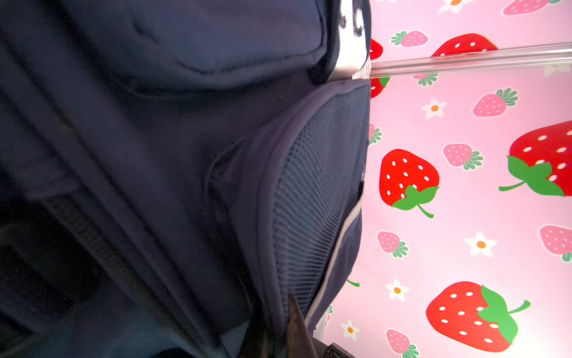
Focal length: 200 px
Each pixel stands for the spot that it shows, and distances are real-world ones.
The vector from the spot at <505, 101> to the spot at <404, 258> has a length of 19.6 inches.
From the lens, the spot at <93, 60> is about 2.0 inches away.
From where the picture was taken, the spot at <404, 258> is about 26.0 inches away.
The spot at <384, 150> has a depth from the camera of 28.5 inches.
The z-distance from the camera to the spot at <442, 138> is 25.6 inches.
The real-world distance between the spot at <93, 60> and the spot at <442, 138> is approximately 31.7 inches.
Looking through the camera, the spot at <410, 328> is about 25.0 inches away.
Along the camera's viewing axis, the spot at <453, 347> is 23.0 inches out.
